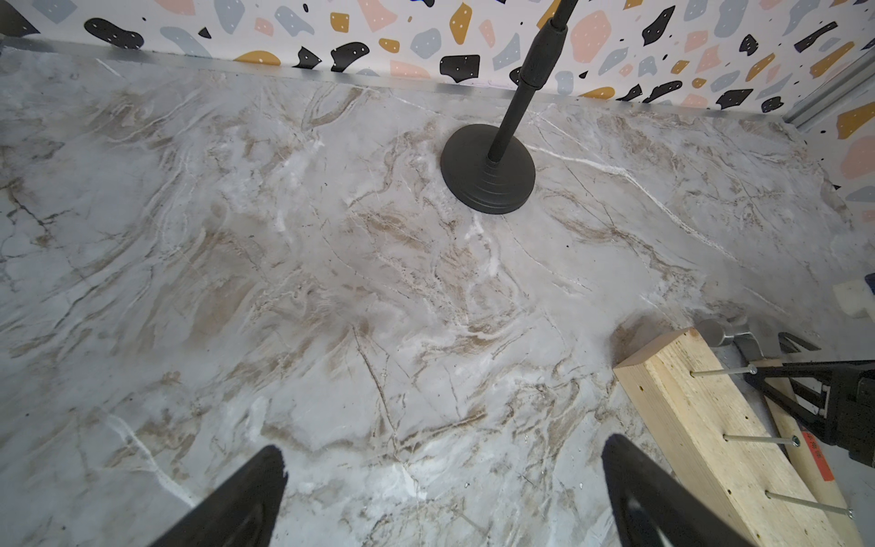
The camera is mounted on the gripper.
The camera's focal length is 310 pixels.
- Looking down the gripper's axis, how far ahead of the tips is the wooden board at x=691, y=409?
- Estimated 128 millimeters.
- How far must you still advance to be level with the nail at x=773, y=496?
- 88 millimeters in the pointing direction.
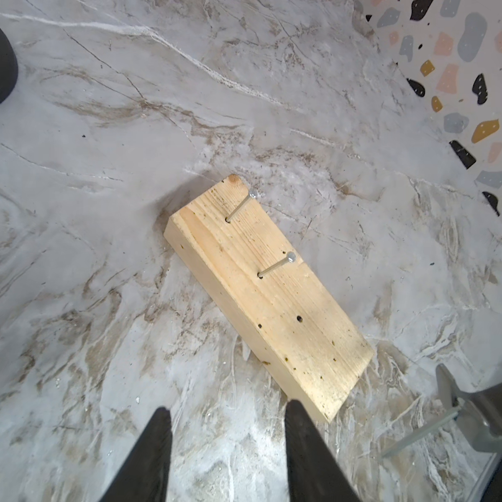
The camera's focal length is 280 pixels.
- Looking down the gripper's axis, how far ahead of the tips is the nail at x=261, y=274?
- Estimated 140 millimeters.
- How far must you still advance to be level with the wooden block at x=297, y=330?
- 121 millimeters in the pointing direction.
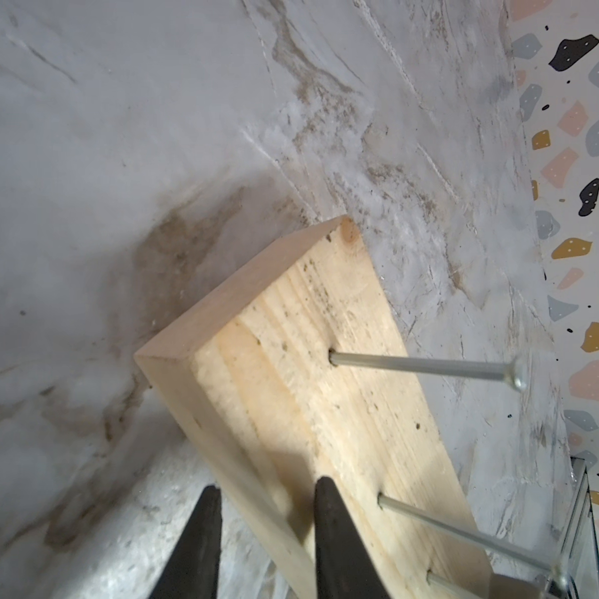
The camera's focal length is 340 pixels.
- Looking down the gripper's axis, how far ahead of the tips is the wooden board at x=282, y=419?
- Estimated 6 millimeters.
